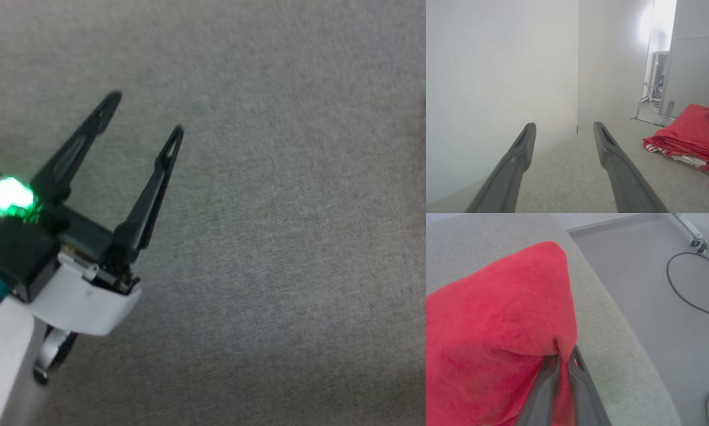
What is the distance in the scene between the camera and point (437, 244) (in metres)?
0.250

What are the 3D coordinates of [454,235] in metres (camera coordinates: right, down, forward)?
(-0.199, -0.147, 0.265)

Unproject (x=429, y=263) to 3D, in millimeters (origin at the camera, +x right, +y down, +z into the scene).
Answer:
(-211, -86, 224)

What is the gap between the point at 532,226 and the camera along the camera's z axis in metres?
0.278

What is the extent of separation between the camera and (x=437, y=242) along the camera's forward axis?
0.252m

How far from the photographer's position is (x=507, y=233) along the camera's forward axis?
274mm

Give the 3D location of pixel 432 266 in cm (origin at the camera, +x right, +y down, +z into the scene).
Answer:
(-20.3, -8.0, 22.1)

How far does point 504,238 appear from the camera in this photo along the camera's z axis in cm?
27.0

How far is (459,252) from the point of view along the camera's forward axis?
243 mm

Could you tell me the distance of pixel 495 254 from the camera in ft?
0.817

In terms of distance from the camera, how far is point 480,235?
26.8 centimetres

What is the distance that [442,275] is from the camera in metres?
0.214
